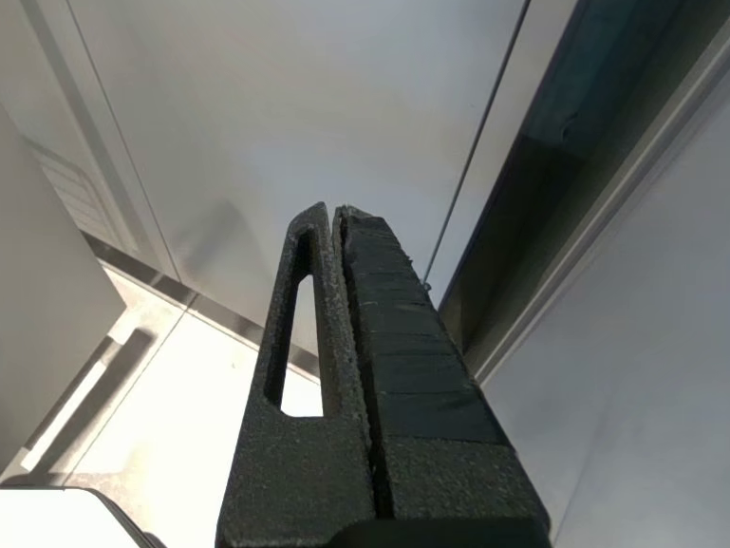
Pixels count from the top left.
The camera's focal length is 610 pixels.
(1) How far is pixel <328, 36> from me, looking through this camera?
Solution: 34.1 centimetres
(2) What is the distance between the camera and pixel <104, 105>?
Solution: 51.5 centimetres
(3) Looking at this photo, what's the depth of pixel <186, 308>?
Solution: 90.5 centimetres
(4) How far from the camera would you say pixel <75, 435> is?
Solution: 81.4 centimetres
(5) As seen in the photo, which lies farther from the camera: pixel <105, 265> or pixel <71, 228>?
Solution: pixel <105, 265>
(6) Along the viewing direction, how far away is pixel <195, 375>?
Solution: 86.7 centimetres
